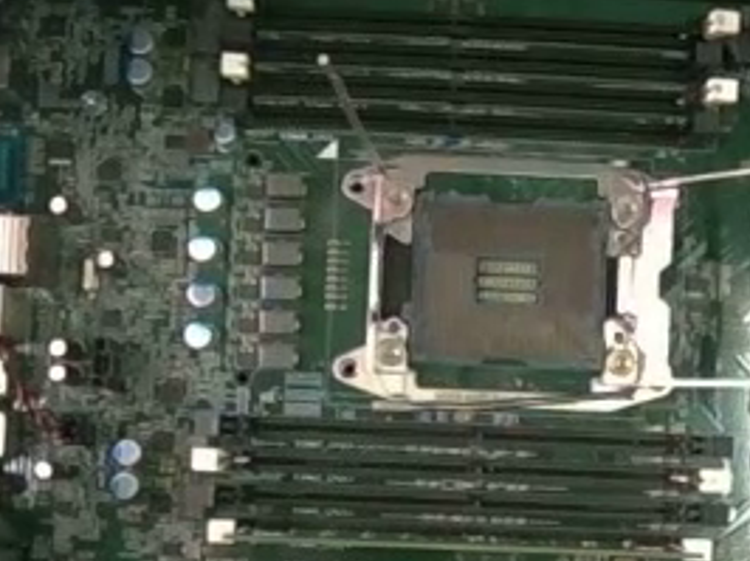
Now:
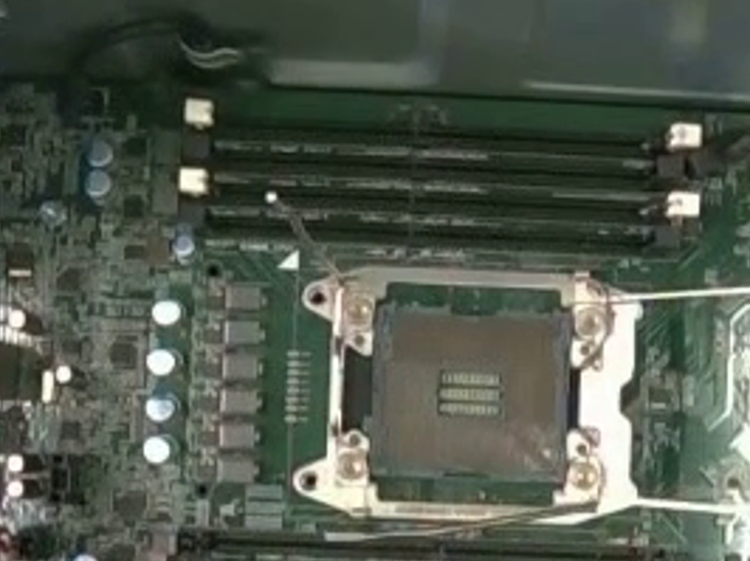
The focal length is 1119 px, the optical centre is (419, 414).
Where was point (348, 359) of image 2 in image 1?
[388, 247]
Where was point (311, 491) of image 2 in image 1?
[350, 379]
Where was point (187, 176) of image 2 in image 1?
[229, 60]
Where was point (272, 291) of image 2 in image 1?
[311, 180]
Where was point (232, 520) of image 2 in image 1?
[272, 407]
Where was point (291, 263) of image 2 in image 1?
[331, 153]
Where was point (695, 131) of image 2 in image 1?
[733, 17]
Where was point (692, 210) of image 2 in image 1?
[730, 96]
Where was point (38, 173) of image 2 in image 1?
[78, 63]
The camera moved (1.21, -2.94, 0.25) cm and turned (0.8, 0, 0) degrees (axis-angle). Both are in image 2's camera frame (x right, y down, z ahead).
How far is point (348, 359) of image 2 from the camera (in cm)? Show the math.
Match in image 1: (388, 247)
Lens distortion: small
Without the rotation = (388, 247) rotated by (-0.8, 0, 0) degrees = (388, 263)
Parallax in y = 263 - 359 = -96 px
Pixels from centre = 263 - 414 = -151 px
Depth = (focal length * move down - pixels from centre * move ahead) / parallax = (1119 * (-2.94) - (-151) * 0.25) / (-96) = (-3289.86 - (-37.75)) / (-96) = -3252.11 / (-96) = 33.9 cm
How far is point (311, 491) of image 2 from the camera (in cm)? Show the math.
Match in image 1: (350, 379)
Lens distortion: small
Without the rotation = (350, 379) rotated by (-0.8, 0, 0) degrees = (350, 395)
Parallax in y = 395 - 491 = -96 px
Pixels from centre = 395 - 414 = -19 px
Depth = (focal length * move down - pixels from centre * move ahead) / parallax = (1119 * (-2.94) - (-19) * 0.25) / (-96) = (-3289.86 - (-4.75)) / (-96) = -3285.11 / (-96) = 34.2 cm
